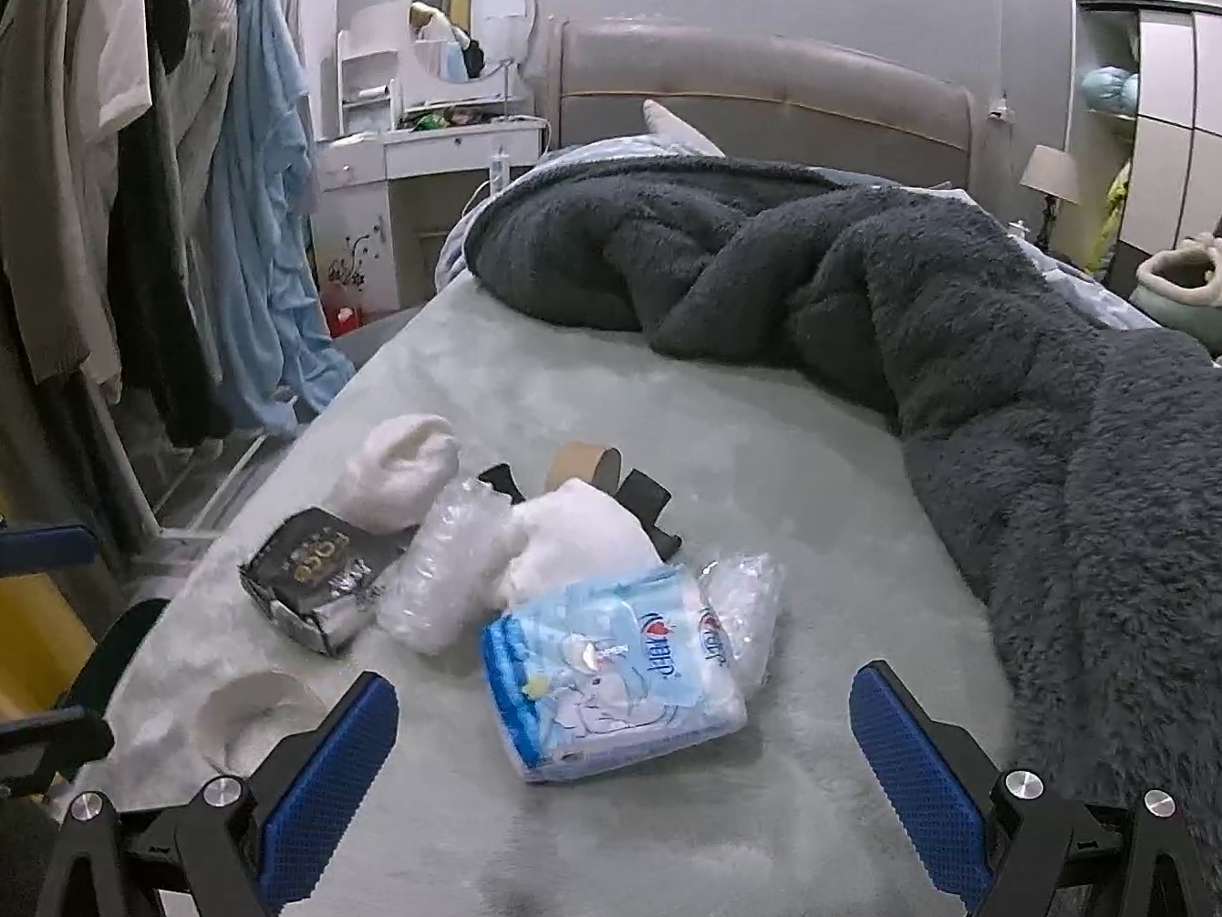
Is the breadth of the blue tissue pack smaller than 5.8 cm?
no
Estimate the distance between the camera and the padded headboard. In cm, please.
139.7
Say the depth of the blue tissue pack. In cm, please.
16.5
